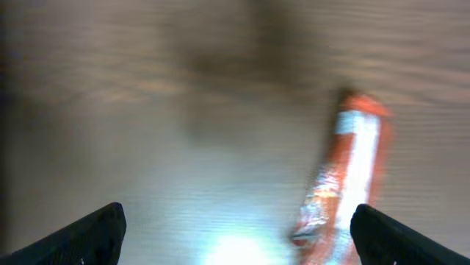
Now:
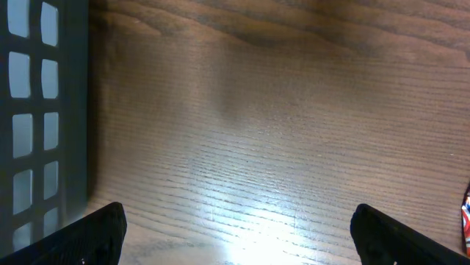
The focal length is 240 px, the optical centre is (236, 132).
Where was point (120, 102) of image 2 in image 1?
[28, 165]
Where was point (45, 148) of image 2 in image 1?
out of view
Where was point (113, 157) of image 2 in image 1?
[22, 222]
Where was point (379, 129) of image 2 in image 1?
[269, 159]
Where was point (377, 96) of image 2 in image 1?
[262, 132]
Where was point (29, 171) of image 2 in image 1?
out of view
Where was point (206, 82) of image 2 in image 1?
[113, 137]
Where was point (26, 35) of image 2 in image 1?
out of view
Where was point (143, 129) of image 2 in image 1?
[54, 189]
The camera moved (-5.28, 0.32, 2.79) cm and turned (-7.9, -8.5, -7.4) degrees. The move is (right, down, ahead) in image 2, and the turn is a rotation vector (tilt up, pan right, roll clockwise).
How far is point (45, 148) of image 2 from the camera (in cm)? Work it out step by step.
Same point in image 1: out of view, so can't triangulate
Depth by eye ~ 16.6 cm
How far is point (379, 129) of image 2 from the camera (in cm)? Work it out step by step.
Same point in image 1: (269, 159)
Lens distortion: small
Corrected for the turn = (269, 159) rotated by (7.9, 8.5, 7.4) degrees = (304, 133)
Parallax in x = 304 - 379 = -75 px
Pixels from centre = 304 - 236 = 68 px
Depth = (focal length * move right - pixels from centre * move ahead) / parallax = (240 * (-5.28) - 68 * 2.79) / (-75) = (-1267.2 - 189.72) / (-75) = -1456.92 / (-75) = 19.4 cm
